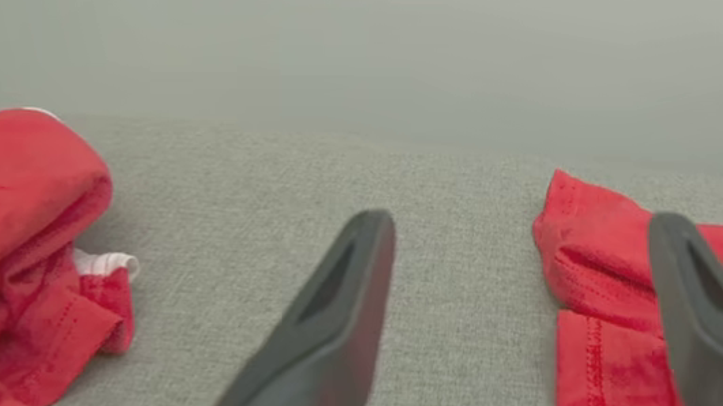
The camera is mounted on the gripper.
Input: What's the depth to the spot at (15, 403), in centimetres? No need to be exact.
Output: Its depth is about 23cm.
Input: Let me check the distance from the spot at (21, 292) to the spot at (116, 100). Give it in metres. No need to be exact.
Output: I'd say 0.60m.
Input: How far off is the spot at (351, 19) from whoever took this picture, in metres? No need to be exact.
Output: Somewhere near 0.70m.
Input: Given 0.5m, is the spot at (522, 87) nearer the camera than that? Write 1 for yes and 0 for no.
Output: 0
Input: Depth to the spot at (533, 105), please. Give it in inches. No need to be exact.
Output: Roughly 27in.
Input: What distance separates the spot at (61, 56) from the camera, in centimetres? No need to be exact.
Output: About 83cm.
